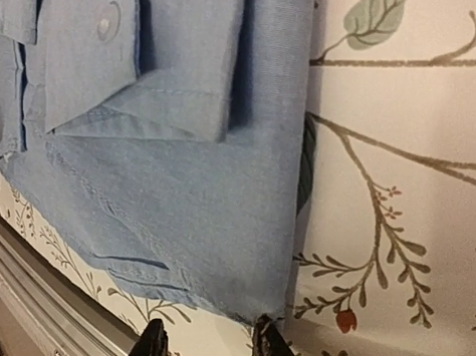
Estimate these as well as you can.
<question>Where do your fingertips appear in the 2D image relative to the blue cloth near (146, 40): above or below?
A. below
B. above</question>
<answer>A</answer>
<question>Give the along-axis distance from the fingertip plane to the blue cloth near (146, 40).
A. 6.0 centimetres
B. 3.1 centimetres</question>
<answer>B</answer>
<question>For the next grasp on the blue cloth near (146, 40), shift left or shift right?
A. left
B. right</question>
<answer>A</answer>
